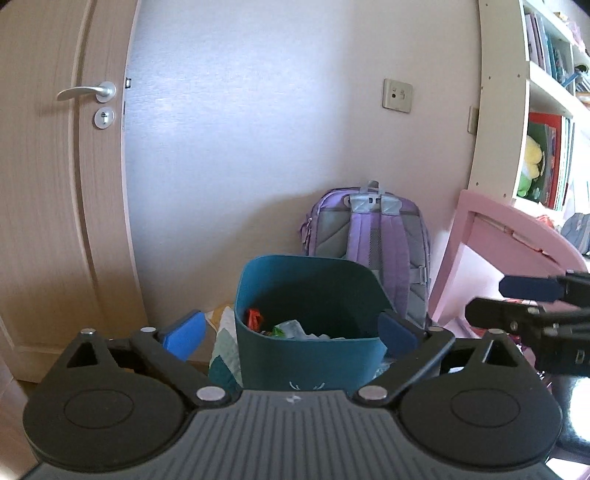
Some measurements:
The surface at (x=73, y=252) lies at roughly 55.2 centimetres from the camera.
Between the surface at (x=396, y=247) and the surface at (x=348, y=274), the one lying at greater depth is the surface at (x=396, y=247).
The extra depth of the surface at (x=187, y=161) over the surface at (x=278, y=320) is 10.6 centimetres.
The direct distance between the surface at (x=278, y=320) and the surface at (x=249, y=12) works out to 72.9 centimetres.
